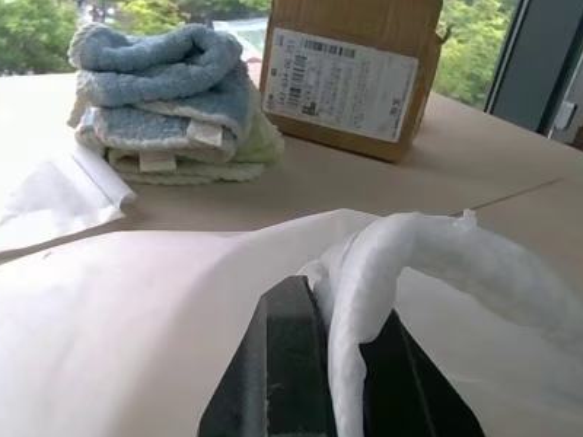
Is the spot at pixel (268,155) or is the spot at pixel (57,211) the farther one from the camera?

The spot at pixel (268,155).

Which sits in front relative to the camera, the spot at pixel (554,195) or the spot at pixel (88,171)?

The spot at pixel (88,171).

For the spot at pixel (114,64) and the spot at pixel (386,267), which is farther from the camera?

The spot at pixel (114,64).

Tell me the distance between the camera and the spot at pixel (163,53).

About 36.9 cm.

